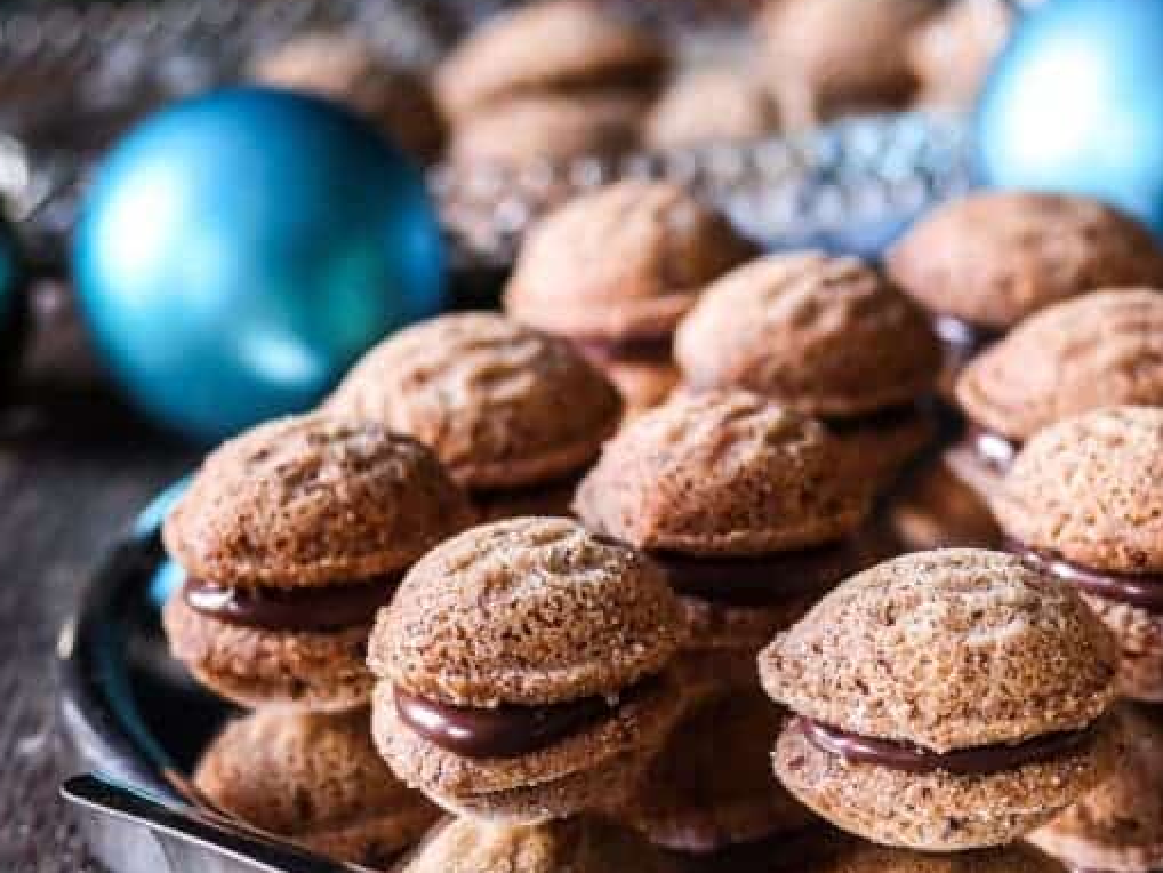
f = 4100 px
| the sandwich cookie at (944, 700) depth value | 18.0 inches |
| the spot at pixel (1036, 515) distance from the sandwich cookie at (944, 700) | 2.2 inches |
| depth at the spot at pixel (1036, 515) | 20.1 inches |
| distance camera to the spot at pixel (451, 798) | 18.6 inches |
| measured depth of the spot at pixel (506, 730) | 18.5 inches |
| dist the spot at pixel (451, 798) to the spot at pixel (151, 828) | 1.4 inches |
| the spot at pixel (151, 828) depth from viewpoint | 17.9 inches |
